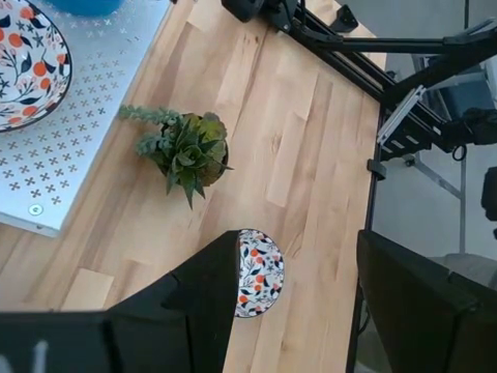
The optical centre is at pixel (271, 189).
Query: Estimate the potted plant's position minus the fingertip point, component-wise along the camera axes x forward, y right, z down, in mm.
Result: (298, -112, -69)
